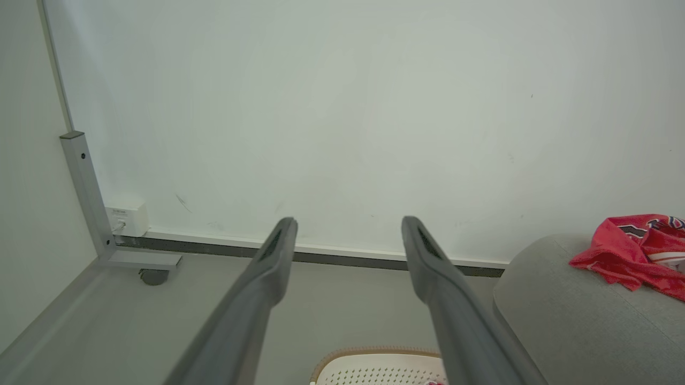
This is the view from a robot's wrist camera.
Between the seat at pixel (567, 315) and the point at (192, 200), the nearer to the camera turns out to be the seat at pixel (567, 315).
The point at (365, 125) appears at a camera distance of 0.656 metres.
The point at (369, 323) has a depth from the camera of 0.684 metres.
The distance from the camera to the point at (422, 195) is 0.762 metres.
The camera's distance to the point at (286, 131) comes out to 0.650 metres.
